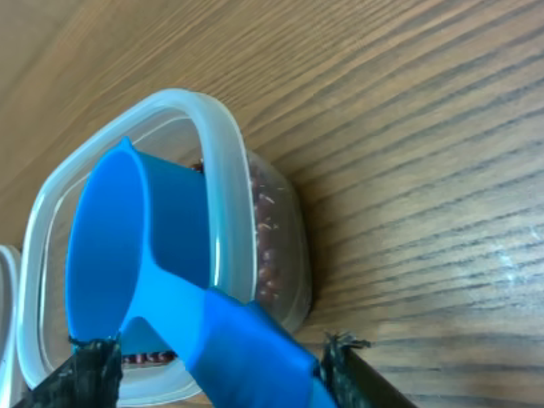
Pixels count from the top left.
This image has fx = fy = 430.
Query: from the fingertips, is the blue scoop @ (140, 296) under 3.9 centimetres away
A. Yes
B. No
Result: B
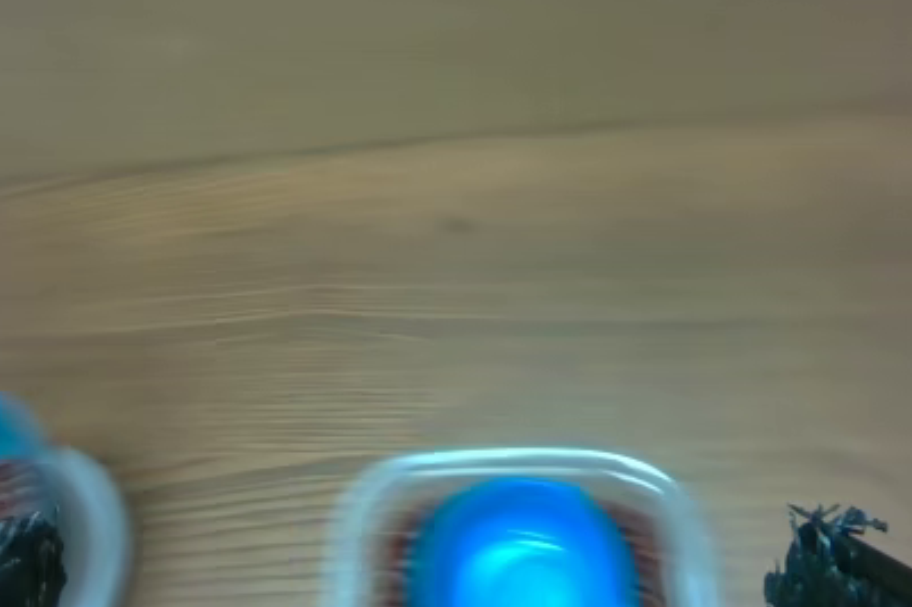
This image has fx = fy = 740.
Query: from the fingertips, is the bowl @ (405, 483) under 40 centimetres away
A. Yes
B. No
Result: A
